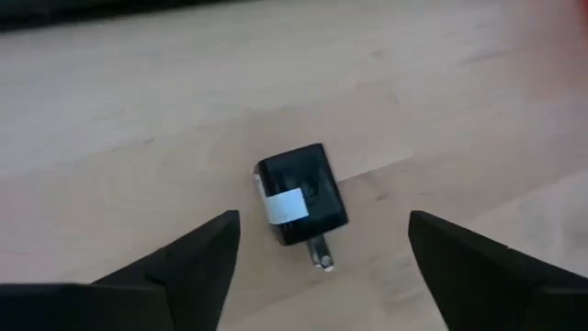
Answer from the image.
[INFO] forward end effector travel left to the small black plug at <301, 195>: 17 mm
